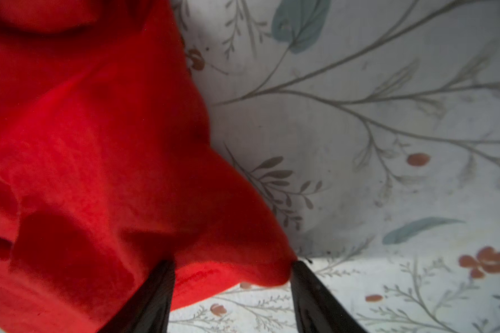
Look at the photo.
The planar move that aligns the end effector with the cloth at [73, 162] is 7 centimetres to the left and 5 centimetres up.
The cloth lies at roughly 9 centimetres from the camera.
